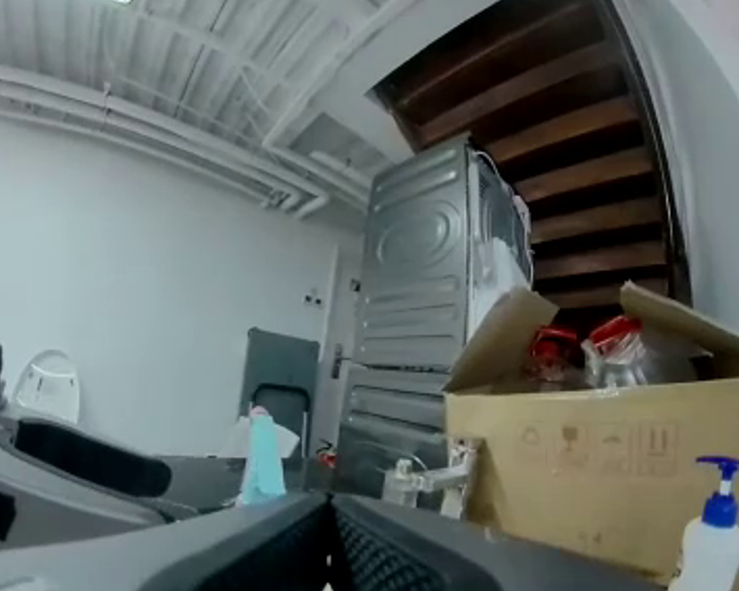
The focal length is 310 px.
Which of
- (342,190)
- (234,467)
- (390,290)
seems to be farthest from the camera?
(342,190)

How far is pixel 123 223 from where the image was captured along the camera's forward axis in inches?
71.38

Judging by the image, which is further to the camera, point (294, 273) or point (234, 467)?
point (294, 273)

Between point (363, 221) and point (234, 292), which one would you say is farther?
point (363, 221)

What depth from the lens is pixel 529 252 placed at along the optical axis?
122.5cm

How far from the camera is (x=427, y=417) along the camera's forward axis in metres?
0.881

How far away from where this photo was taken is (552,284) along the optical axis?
2.115 metres

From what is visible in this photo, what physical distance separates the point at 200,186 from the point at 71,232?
39.78 inches

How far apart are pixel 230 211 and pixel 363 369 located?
191.9 cm

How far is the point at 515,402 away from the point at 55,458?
0.556m

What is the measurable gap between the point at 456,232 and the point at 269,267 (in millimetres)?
1903

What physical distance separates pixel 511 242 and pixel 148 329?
215.0cm

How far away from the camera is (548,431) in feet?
1.371

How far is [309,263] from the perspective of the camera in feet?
9.315

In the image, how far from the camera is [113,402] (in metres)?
1.562

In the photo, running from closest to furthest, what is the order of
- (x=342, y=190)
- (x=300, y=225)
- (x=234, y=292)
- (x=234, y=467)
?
(x=234, y=467) → (x=234, y=292) → (x=342, y=190) → (x=300, y=225)

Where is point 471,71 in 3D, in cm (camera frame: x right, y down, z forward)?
(54.2, -116.4, 148.6)

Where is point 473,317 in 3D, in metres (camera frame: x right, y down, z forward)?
(0.303, 0.059, 0.907)

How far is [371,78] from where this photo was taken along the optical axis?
5.105 feet

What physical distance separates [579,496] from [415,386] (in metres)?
0.615

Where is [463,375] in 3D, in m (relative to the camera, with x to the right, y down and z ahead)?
(0.193, 0.159, 0.621)

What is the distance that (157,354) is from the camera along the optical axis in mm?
1824

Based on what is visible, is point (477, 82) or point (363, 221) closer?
point (477, 82)
